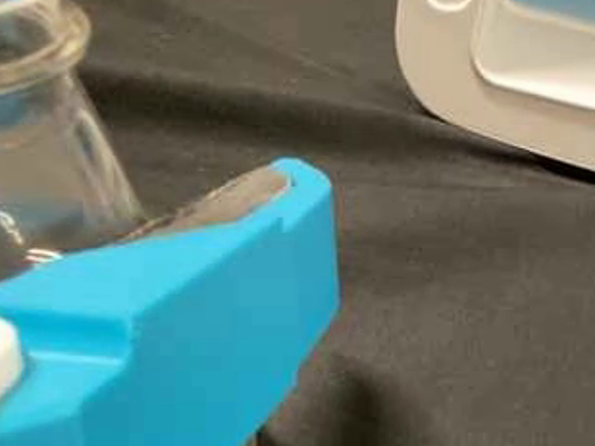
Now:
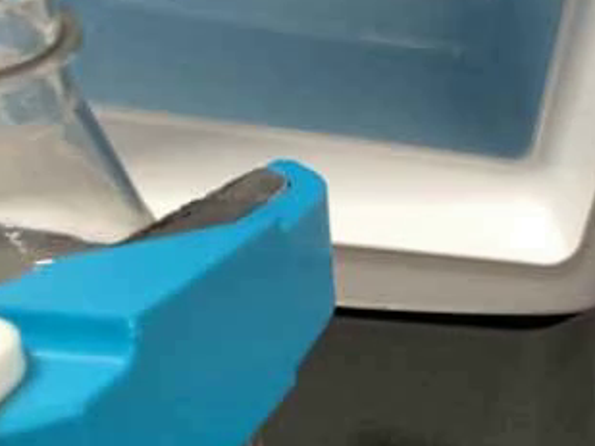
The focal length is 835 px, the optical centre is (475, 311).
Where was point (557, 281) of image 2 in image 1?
out of view
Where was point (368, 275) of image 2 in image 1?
out of view
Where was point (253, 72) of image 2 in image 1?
out of view
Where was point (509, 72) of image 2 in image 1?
out of view
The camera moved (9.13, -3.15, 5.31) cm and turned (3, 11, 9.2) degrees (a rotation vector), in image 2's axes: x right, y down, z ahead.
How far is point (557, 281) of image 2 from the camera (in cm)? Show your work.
In image 1: out of view, so can't triangulate
Estimated depth ≈ 30.3 cm
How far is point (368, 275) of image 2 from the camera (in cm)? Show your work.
In image 1: out of view, so can't triangulate
Estimated depth ≈ 29.3 cm
